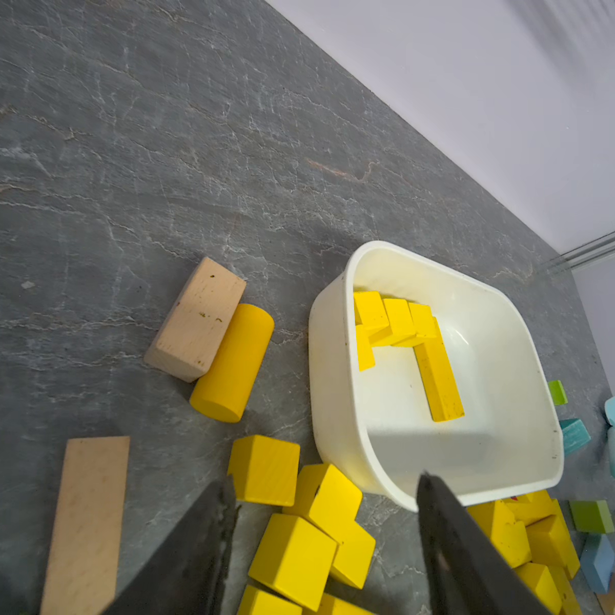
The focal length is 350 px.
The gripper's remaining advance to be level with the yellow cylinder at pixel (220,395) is 8.0 cm.
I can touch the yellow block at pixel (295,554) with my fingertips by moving 1.2 cm left, 9.7 cm down and 4.0 cm forward.
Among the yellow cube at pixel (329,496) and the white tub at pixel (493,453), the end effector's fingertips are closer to the yellow cube.
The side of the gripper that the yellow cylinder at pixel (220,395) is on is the left.
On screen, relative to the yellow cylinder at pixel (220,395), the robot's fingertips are lower.
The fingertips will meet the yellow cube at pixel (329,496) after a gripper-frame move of 0.7 cm right, 9.3 cm down and 6.7 cm forward.
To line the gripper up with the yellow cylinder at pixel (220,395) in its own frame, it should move 5.2 cm left and 3.6 cm down.
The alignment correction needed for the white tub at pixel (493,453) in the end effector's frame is 17.4 cm right and 19.2 cm down.
